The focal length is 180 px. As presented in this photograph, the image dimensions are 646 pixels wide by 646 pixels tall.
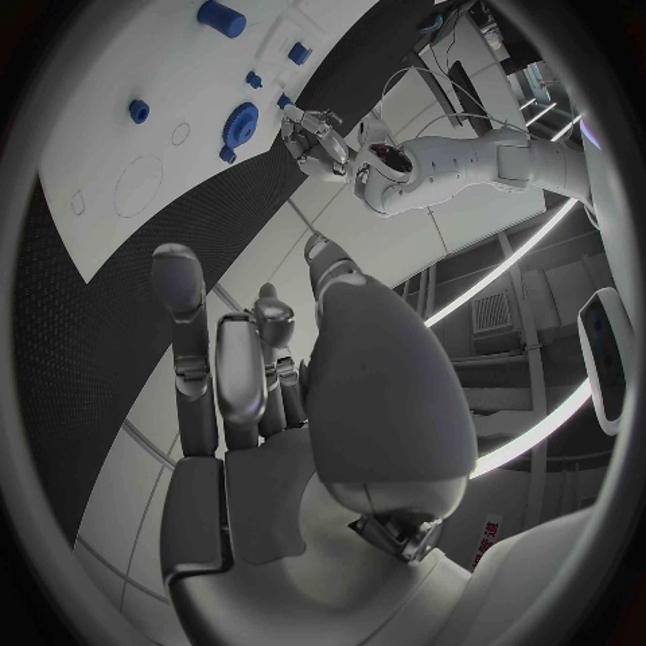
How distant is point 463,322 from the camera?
2481 millimetres

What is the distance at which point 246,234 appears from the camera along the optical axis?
2.625ft

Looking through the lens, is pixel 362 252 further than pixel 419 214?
Yes

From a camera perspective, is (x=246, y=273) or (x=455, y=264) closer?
(x=246, y=273)

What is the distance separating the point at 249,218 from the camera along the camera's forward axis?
2.136ft

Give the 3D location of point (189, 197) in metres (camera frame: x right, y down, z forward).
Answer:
(-0.203, -0.159, 0.217)

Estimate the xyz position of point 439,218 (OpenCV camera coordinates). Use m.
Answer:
(1.076, -0.746, 1.309)

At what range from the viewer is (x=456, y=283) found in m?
3.397

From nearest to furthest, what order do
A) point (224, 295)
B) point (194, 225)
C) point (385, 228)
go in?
point (194, 225) < point (224, 295) < point (385, 228)

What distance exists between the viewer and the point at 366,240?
1.648 metres

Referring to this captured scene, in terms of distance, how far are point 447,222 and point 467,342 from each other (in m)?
1.906

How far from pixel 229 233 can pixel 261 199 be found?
167 mm

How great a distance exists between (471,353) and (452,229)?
73.93 inches

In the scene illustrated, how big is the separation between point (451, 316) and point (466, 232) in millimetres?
1777

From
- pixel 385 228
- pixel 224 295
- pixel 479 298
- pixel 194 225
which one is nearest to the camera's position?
pixel 194 225

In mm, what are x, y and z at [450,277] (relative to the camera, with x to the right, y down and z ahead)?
(3134, -866, 3620)

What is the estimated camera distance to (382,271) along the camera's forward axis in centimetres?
173.3

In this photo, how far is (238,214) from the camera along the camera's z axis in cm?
50.4

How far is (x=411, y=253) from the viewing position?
1.546 m

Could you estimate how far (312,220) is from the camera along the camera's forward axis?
1.600m

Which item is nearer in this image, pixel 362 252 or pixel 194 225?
pixel 194 225

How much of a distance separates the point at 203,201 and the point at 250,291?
122.2 centimetres

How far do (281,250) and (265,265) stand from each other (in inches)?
6.88
